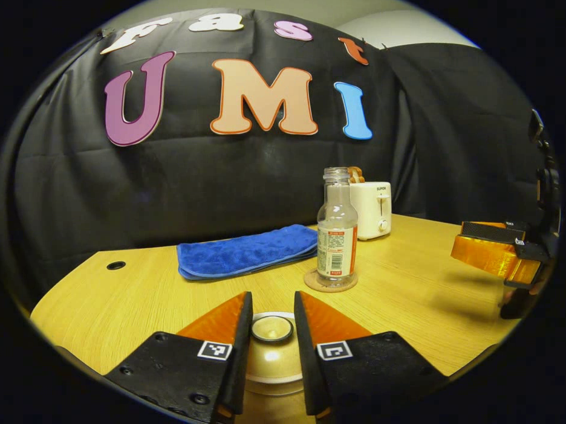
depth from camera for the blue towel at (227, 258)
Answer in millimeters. Close to 374 mm.
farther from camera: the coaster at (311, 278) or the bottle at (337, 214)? The coaster is further away.
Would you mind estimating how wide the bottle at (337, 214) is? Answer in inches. Probably around 2.2 in.
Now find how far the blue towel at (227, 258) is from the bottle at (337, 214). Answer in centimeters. About 24.0 cm apart.
